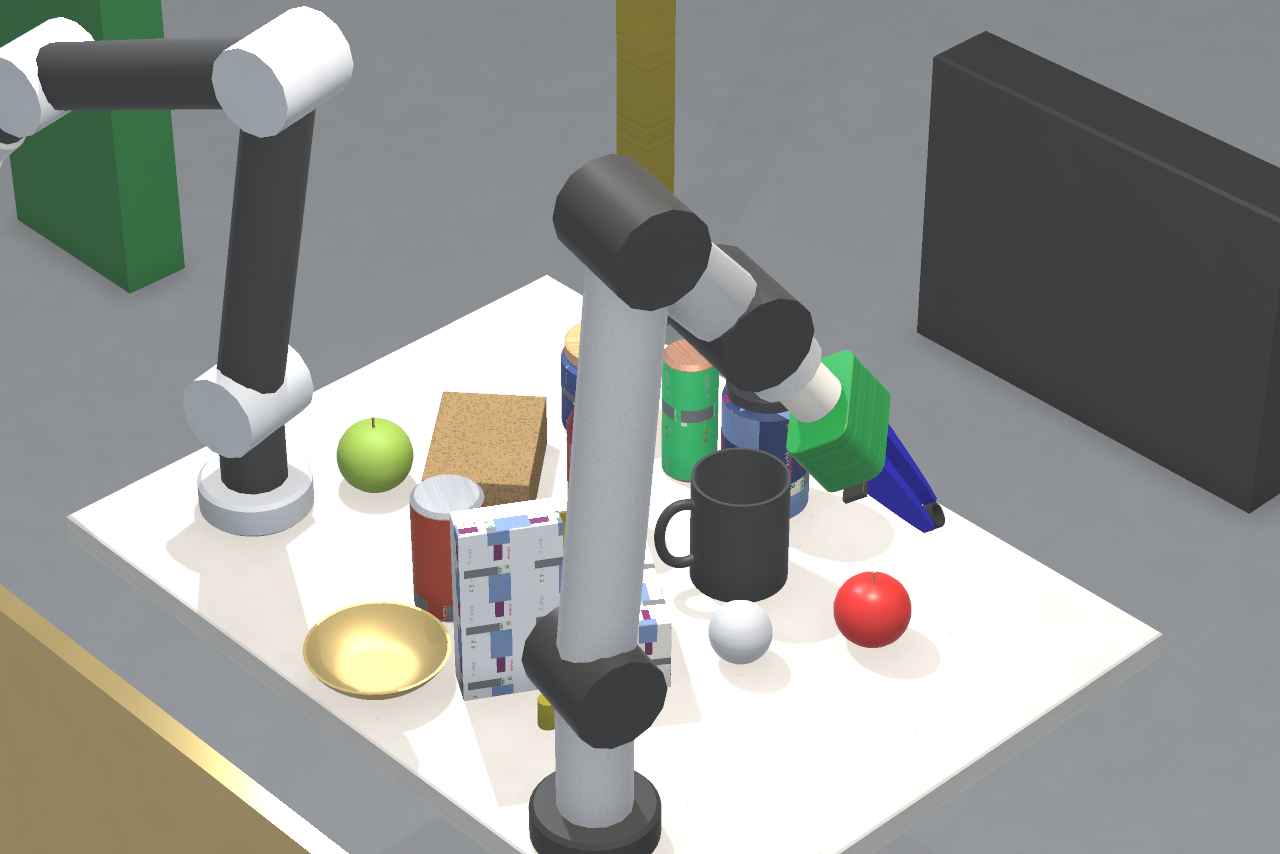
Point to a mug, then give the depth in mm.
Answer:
(734, 525), 2986 mm

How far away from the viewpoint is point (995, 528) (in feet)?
13.604

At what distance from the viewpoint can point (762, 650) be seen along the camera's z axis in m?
2.942

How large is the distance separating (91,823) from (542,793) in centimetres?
37.3

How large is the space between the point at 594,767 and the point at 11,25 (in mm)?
2138

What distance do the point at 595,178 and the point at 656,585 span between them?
58.2cm

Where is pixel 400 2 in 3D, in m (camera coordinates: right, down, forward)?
(-0.374, -0.664, 5.257)

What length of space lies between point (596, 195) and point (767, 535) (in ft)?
2.078

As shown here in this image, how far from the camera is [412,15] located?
5223mm

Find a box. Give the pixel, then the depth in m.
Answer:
(502,590), 2.863 m

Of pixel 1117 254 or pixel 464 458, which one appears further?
pixel 1117 254

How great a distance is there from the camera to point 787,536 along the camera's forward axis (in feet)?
9.948

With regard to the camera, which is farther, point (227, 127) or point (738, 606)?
point (227, 127)

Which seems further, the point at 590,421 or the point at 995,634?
the point at 995,634

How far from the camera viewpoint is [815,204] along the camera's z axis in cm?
476.8

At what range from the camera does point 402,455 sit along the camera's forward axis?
10.308 ft

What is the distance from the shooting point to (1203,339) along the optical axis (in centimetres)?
410.2

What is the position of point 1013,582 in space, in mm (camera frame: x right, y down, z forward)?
(340, 142, 3063)

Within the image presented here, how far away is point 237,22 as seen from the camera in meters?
5.203
